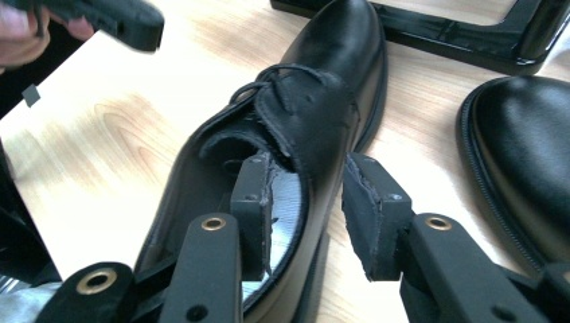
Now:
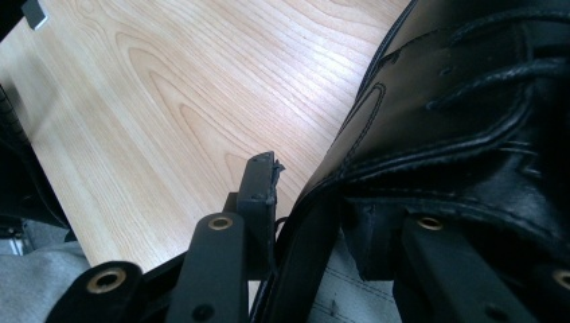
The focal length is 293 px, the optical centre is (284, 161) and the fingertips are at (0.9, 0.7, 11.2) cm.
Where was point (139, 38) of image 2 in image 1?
[111, 106]
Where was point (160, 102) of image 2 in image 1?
[125, 148]
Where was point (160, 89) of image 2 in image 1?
[125, 139]
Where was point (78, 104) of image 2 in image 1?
[61, 156]
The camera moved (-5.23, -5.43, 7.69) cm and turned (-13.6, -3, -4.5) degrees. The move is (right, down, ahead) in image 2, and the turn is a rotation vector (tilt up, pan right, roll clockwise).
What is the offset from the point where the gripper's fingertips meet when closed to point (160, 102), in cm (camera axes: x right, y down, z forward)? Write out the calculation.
Same point in image 1: (125, 148)
Lens distortion: small
With the camera's turn undone = (125, 148) rotated by (13.6, 3, 4.5) degrees = (142, 65)
Shift in y = 65 - 102 = -37 px
Pixels from centre = 65 - 161 = -96 px
Depth = (focal length · move down - pixels from centre · move ahead) / shift = (293 · (-5.43) - (-96) · 7.69) / (-37) = (-1590.99 - (-738.24)) / (-37) = -852.75 / (-37) = 23.0 cm
Right of the camera = (x - centre x) · depth / focal length = (160 - 284) · 23.0 / 293 = -9.7 cm
Down from the camera = (y - centre y) · depth / focal length = (102 - 161) · 23.0 / 293 = -4.6 cm
From the fingertips = (right, down, depth) - fingertips = (-9.7, -4.6, 23.0) - (0.9, 0.7, 11.2) = (-10.6, -5.3, 11.8) cm
Between the fingers? no
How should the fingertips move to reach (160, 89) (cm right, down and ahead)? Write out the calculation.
Same point in image 1: (125, 139)
Lens distortion: small
With the camera's turn undone = (125, 139) rotated by (13.6, 3, 4.5) degrees = (142, 56)
Shift in y = 56 - 89 = -33 px
Pixels from centre = 56 - 161 = -105 px
Depth = (focal length · move down - pixels from centre · move ahead) / shift = (293 · (-5.43) - (-105) · 7.69) / (-33) = (-1590.99 - (-807.45)) / (-33) = -783.54 / (-33) = 23.7 cm
Right of the camera = (x - centre x) · depth / focal length = (160 - 284) · 23.7 / 293 = -10.0 cm
Down from the camera = (y - centre y) · depth / focal length = (89 - 161) · 23.7 / 293 = -5.8 cm
From the fingertips = (right, down, depth) - fingertips = (-10.0, -5.8, 23.7) - (0.9, 0.7, 11.2) = (-10.9, -6.5, 12.5) cm
Between the fingers? no
